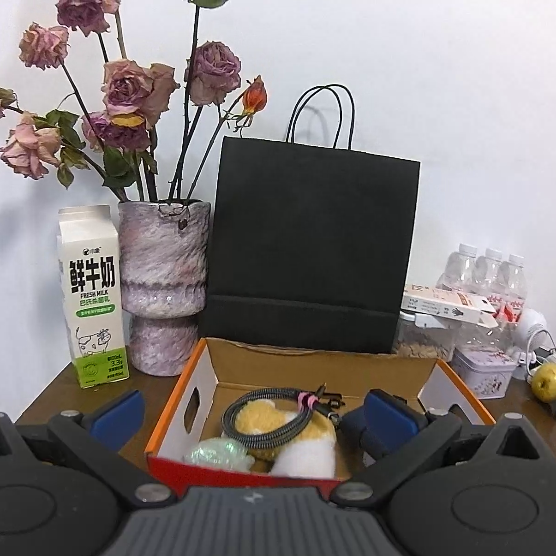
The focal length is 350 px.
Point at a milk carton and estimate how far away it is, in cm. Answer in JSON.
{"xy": [88, 240], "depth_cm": 37.1}
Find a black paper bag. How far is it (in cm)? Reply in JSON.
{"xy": [308, 250], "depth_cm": 41.7}
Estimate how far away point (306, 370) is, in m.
0.444
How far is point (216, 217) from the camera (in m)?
0.409
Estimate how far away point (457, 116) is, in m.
0.445
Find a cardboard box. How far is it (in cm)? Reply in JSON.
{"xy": [475, 309], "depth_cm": 40.0}
